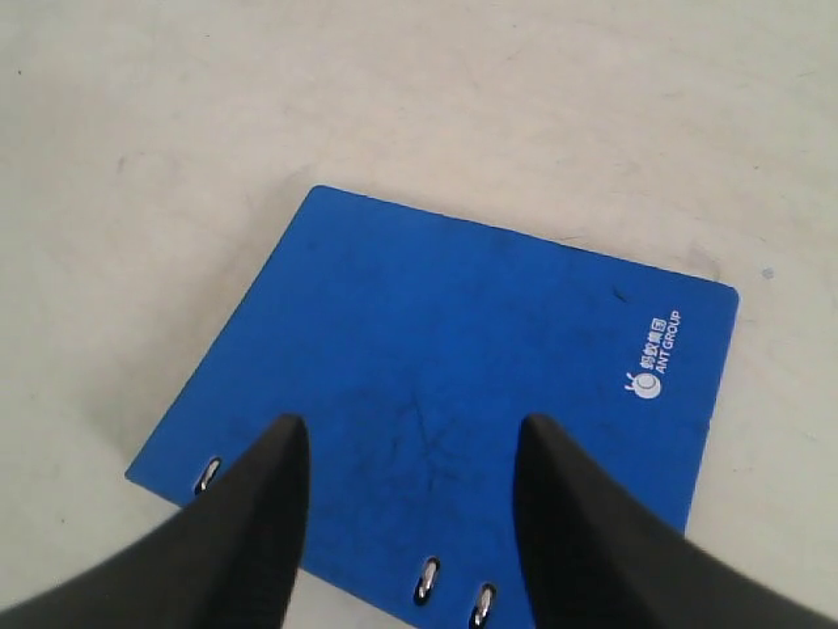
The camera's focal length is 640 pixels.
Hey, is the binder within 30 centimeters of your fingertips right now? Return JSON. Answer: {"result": true}
